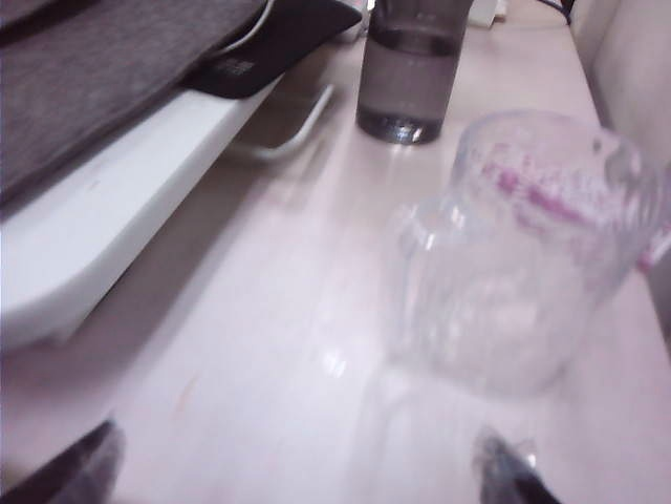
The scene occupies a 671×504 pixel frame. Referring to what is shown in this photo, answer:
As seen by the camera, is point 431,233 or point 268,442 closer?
point 268,442

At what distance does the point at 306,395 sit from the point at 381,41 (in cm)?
25.9

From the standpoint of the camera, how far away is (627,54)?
0.49m

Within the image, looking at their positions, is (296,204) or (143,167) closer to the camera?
(143,167)

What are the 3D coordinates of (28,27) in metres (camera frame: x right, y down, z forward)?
(-0.193, -0.138, 0.290)

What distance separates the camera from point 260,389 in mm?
211

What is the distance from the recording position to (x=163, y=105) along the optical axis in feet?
0.88

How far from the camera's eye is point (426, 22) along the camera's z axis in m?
0.33

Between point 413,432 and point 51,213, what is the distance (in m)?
0.17

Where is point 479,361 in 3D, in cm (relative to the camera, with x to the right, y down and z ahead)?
(6.5, 5.2, 22.9)

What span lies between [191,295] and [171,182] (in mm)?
61

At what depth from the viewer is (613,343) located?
0.24m

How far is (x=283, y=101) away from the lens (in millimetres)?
410

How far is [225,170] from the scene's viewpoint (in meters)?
0.33

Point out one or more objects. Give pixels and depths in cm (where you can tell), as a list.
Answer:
- grey sleeve [73, 89]: 24.2 cm
- mug [525, 261]
- dark tumbler [408, 68]: 35.0 cm

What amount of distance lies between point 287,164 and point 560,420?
0.24 meters

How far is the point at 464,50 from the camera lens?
21.40 inches

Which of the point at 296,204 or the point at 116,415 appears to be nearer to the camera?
the point at 116,415
